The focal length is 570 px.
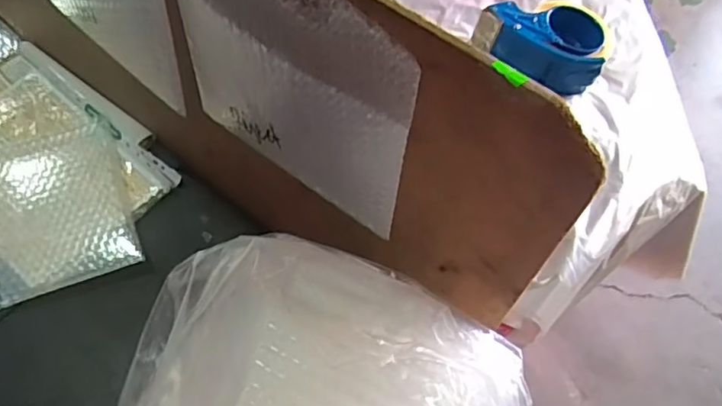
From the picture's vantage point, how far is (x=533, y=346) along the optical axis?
1385 millimetres

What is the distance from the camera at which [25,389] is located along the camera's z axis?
68.2 centimetres

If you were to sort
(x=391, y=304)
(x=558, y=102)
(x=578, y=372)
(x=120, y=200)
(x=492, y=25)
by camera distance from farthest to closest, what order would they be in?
(x=578, y=372) > (x=120, y=200) > (x=492, y=25) > (x=391, y=304) > (x=558, y=102)

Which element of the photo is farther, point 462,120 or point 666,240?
point 666,240

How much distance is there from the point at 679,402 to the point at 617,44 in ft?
3.306

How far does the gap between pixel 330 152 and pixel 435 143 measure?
0.115 m

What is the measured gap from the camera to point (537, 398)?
1.331 metres

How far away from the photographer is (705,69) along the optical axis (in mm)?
1864

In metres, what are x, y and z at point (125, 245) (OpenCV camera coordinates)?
(-0.310, 0.057, 0.755)

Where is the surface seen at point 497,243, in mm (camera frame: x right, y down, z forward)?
(113, 34, 463)

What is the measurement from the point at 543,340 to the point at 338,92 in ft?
3.795

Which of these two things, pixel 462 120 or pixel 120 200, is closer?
pixel 462 120

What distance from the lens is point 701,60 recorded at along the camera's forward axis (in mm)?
1913

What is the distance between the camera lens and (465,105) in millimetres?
372

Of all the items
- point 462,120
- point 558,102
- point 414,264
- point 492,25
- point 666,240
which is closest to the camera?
point 558,102

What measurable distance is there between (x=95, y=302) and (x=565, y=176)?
62.2cm

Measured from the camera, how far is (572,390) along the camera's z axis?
135.8 cm

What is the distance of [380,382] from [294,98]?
244mm

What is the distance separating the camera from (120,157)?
826 millimetres

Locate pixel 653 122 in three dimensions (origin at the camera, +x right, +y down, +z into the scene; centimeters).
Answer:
(37.2, -10.1, 72.1)

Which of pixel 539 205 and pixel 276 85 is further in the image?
pixel 276 85

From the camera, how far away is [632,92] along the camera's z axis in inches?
28.65

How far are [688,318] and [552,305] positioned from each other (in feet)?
3.766
